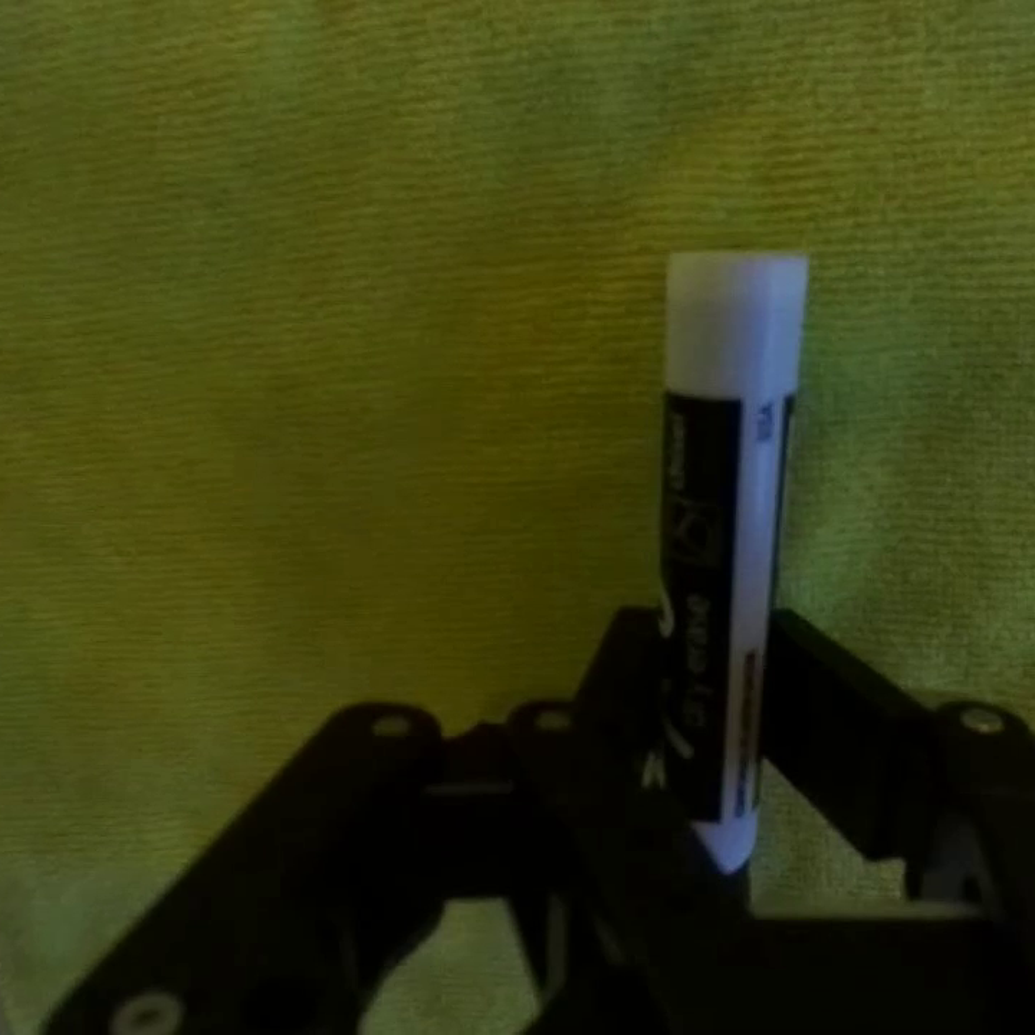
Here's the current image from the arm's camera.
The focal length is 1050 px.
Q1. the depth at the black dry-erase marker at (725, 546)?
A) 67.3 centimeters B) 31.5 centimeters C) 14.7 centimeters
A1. C

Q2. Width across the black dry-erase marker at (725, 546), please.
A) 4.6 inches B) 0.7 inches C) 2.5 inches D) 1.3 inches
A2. B

